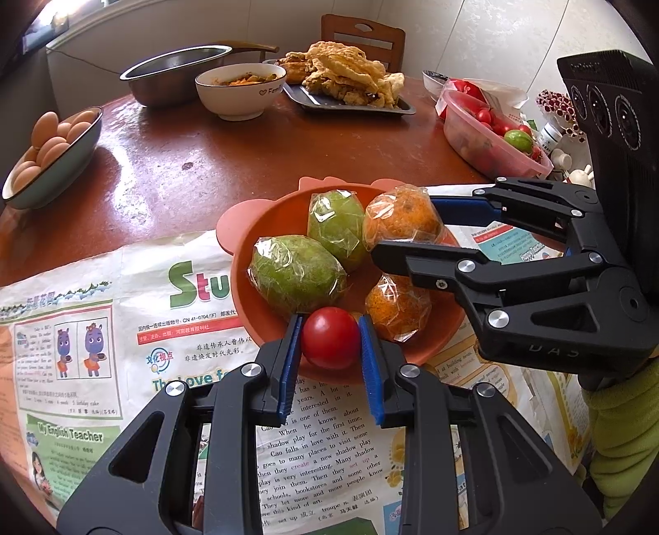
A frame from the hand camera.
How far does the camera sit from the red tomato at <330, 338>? About 10.4 centimeters.
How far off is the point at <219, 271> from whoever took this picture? About 15.1 centimeters.
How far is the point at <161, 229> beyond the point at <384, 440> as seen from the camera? About 4.7 centimeters.
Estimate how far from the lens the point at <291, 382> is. About 8.2 centimeters.
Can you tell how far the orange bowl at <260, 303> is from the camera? About 12.9 centimeters.
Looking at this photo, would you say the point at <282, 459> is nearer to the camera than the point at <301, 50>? Yes.
